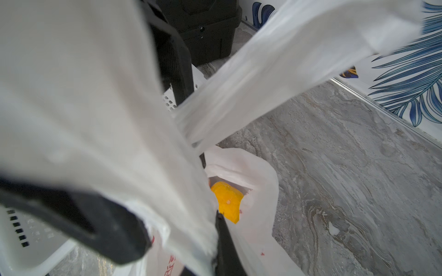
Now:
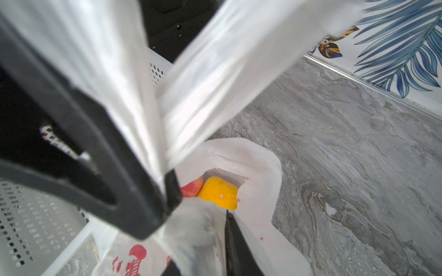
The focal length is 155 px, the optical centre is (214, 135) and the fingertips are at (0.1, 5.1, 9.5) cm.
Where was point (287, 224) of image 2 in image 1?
[289, 238]
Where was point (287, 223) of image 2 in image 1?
[289, 237]
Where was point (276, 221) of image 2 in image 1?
[278, 234]
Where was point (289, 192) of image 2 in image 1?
[294, 207]
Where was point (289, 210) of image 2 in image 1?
[292, 224]
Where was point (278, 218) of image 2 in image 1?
[281, 231]
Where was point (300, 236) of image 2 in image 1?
[301, 252]
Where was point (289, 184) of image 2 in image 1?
[294, 198]
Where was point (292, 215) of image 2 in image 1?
[294, 230]
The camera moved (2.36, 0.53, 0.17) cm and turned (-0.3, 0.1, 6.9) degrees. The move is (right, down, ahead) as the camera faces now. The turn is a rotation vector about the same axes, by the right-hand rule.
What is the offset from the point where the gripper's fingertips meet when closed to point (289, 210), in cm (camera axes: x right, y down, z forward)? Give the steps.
Match in image 1: (292, 224)
Lens distortion: small
Corrected for the turn = (292, 224) rotated by (0.3, -0.1, -6.9) degrees = (301, 213)
Parallax in x = 301 - 289 = 12 px
Pixels from centre = 301 - 214 = 87 px
Depth = (focal length × move right - pixels from centre × move ahead) / parallax = (155 × 2.36 - 87 × 0.17) / 12 = (365.8 - 14.79) / 12 = 351.01 / 12 = 29.3 cm
Right of the camera ≈ 14.3 cm
Down from the camera ≈ 13.3 cm
Offset = (right, down, depth) - fingertips = (14.3, 13.3, 29.3) - (0.1, 5.1, 9.5) = (14.2, 8.2, 19.8) cm
Between the fingers? no
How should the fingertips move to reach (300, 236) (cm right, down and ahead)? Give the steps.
Match in image 1: (301, 252)
Lens distortion: small, but non-square pixels can throw off triangulation
Estimated depth ≈ 27.8 cm
Right of the camera ≈ 15.6 cm
Down from the camera ≈ 17.1 cm
Offset = (right, down, depth) - fingertips = (15.6, 17.1, 27.8) - (0.1, 5.1, 9.5) = (15.5, 12.0, 18.3) cm
Between the fingers? no
